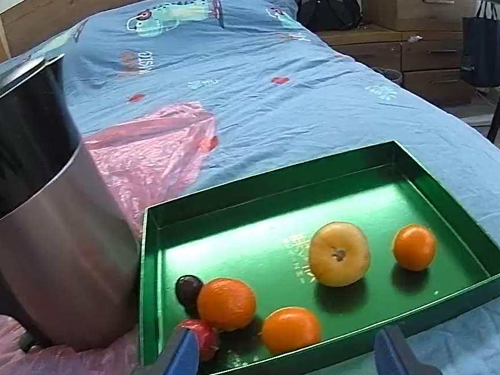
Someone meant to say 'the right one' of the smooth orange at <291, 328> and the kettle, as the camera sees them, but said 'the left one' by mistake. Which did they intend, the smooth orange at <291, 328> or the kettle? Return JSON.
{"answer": "the smooth orange"}

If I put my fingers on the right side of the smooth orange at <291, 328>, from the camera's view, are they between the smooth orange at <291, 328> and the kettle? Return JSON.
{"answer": "no"}

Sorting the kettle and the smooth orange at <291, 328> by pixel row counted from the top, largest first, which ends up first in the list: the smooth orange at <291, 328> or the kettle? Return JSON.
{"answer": "the smooth orange"}

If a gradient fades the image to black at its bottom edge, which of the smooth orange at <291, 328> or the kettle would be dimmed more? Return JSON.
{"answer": "the smooth orange"}

